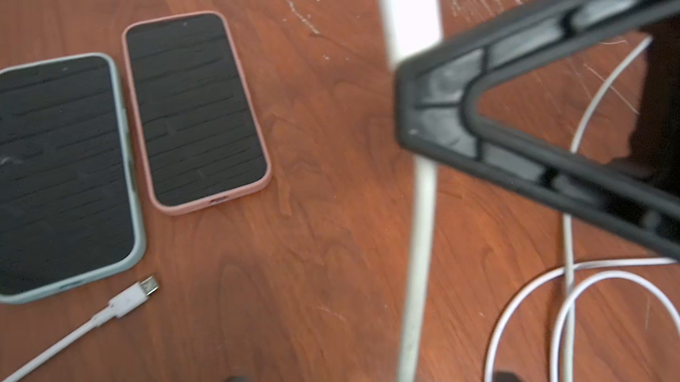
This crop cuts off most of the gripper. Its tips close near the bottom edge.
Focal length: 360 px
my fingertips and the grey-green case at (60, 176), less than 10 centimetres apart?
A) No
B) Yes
A)
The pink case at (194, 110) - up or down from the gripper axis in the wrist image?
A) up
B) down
A)
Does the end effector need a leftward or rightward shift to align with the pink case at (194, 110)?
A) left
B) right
A)
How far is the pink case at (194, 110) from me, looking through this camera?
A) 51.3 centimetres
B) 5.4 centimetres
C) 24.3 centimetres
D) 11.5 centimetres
C)
